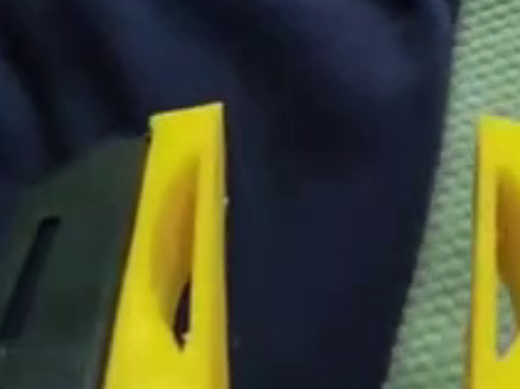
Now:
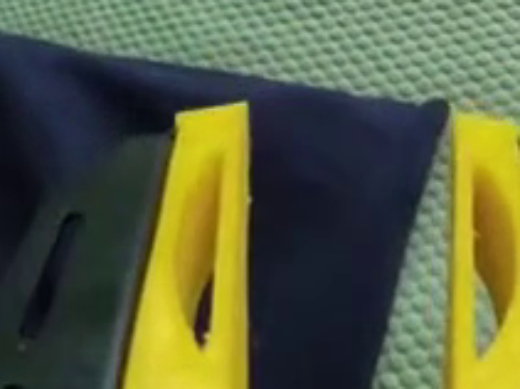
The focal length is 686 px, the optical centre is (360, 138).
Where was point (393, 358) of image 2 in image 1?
[448, 162]
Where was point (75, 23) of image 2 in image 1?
out of view
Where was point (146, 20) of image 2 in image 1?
out of view
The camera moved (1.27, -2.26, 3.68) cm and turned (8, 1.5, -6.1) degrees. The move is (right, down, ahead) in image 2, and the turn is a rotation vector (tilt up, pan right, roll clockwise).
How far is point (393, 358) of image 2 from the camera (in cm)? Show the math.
In image 1: (448, 162)
Lens distortion: too large to triangulate
Depth by eye ≈ 20.9 cm
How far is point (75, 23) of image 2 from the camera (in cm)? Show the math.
In image 1: out of view, so can't triangulate
Depth by eye ≈ 31.8 cm
